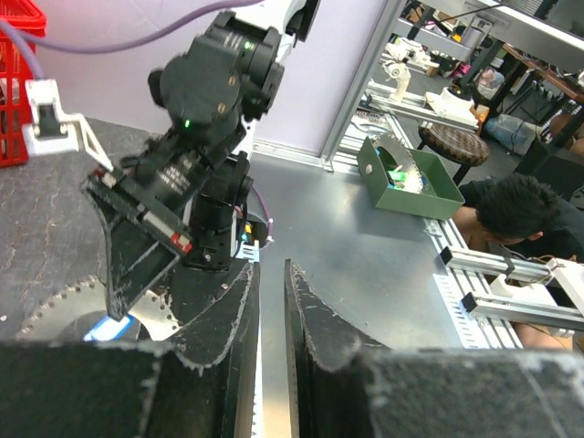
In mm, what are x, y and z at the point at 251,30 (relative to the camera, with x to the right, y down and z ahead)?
(-40, -183, 380)

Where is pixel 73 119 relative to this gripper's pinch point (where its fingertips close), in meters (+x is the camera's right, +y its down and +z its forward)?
(-0.162, -0.097, 0.148)

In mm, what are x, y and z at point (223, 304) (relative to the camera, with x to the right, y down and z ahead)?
(-18, 22, 100)

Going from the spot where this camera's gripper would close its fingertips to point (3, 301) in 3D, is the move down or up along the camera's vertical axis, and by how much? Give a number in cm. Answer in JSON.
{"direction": "down", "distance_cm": 7.9}

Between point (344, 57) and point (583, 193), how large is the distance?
12.413 feet

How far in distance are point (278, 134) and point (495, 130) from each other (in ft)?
11.92

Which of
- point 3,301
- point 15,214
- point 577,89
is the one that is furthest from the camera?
point 577,89

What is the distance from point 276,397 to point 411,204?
0.53 m

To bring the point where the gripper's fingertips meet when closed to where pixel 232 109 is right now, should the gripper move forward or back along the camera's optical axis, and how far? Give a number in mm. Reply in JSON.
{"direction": "forward", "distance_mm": 141}

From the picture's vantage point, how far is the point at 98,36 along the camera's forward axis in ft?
2.34

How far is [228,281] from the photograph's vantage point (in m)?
0.58

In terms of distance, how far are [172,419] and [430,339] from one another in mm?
650

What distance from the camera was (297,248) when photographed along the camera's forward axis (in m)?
0.68

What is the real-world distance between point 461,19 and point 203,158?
769mm

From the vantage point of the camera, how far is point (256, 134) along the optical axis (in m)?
0.89

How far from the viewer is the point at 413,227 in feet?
2.78

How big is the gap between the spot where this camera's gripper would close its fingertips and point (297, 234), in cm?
56.5

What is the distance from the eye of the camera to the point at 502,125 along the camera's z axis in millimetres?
3834

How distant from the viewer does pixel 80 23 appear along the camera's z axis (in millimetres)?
696

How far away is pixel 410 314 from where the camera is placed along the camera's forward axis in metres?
0.65

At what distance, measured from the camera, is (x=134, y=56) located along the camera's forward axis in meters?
0.74

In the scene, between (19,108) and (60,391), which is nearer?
(60,391)

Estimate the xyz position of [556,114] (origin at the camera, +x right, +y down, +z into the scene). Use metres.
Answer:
(2.475, -0.983, 3.771)

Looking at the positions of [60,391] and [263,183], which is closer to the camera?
[60,391]

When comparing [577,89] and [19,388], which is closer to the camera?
[19,388]

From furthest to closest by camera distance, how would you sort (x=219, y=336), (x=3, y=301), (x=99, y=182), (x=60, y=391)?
1. (x=3, y=301)
2. (x=99, y=182)
3. (x=219, y=336)
4. (x=60, y=391)

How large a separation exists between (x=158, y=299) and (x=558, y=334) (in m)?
0.79
